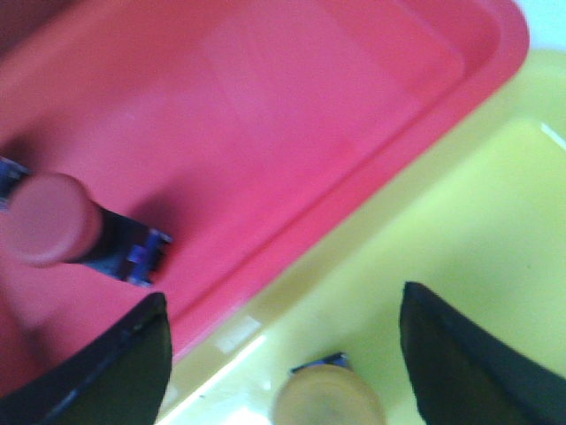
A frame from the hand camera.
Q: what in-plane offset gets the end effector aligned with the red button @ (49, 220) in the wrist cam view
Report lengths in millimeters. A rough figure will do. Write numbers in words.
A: left by ninety-four millimetres; up by three millimetres
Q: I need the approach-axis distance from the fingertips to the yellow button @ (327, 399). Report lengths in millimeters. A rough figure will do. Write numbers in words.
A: fourteen millimetres
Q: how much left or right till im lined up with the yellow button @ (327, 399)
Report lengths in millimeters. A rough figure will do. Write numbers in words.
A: right by twelve millimetres
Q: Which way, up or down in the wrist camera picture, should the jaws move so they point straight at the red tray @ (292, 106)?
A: up
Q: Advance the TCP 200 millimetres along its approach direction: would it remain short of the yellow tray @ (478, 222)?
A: no
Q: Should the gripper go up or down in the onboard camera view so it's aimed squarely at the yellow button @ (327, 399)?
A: down
